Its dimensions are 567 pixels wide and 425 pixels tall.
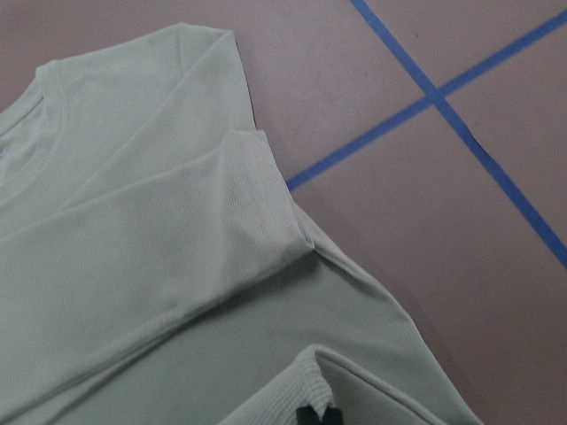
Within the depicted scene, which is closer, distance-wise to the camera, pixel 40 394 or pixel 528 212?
pixel 528 212

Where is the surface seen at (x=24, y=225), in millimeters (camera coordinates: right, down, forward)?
(-247, 13, 387)

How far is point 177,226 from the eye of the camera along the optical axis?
0.35m

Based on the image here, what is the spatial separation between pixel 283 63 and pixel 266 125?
6.4cm

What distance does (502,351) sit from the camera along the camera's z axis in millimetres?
276

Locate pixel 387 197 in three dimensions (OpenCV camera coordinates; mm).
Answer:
(81, -11, 323)

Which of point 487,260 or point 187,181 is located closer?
point 487,260

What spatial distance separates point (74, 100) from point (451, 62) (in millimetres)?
362

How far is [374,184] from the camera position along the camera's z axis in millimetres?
329

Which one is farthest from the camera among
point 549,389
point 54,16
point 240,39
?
point 54,16

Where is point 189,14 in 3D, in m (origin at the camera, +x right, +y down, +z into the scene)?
(-0.098, -0.202, 0.420)

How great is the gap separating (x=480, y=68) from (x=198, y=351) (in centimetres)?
32.3

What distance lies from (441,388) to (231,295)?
0.16 meters

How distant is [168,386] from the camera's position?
0.32m

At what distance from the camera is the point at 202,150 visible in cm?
36.8

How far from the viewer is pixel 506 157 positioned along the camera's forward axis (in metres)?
0.31

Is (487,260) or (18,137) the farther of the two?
(18,137)

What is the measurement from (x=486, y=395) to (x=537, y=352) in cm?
4.4

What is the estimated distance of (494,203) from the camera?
30.5 cm

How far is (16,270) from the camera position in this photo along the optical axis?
374 millimetres

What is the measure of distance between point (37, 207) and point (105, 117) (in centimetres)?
10.8

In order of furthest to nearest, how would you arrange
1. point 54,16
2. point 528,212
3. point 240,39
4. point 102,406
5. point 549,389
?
1. point 54,16
2. point 240,39
3. point 102,406
4. point 528,212
5. point 549,389

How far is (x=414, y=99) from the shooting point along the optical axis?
342mm
